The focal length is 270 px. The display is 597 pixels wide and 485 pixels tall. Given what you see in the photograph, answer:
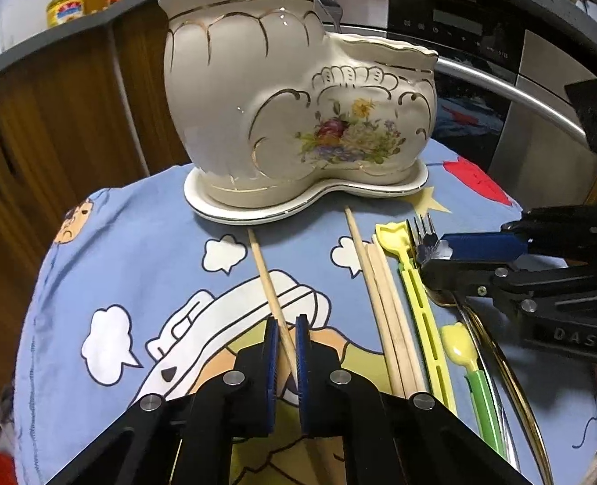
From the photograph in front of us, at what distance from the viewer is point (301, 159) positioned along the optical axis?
0.475ft

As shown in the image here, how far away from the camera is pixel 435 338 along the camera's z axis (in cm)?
11.6

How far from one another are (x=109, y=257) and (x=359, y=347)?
0.165m

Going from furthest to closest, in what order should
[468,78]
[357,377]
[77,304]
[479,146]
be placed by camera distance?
[479,146] > [468,78] > [77,304] > [357,377]

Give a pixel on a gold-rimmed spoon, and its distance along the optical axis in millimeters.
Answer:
(504,367), 100 millimeters

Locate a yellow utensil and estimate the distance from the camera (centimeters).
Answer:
[415, 285], 14.0 centimeters

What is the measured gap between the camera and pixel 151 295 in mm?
136

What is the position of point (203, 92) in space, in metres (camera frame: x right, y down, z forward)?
(-0.041, -0.067, 0.101)

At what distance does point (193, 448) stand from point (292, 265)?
11.8 centimetres

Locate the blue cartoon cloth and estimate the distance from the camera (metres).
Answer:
(134, 276), 0.143 metres

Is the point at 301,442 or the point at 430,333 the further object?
the point at 430,333

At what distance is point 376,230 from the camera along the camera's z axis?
17.1cm

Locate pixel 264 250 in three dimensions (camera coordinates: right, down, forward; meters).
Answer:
(-0.021, 0.005, 0.165)

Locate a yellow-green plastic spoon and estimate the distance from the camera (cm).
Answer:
[463,356], 11.2 cm

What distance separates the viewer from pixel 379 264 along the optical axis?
0.156 m

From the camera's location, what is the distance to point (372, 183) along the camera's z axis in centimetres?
17.7

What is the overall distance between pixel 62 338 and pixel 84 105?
0.684 metres

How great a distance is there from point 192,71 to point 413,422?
0.502 feet

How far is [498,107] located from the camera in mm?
273

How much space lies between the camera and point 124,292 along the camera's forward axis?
134 mm

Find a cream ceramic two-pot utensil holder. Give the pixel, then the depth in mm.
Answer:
[288, 109], 114 mm

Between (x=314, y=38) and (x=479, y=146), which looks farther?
(x=479, y=146)

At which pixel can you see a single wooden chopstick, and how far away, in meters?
(264, 271), 0.153 meters
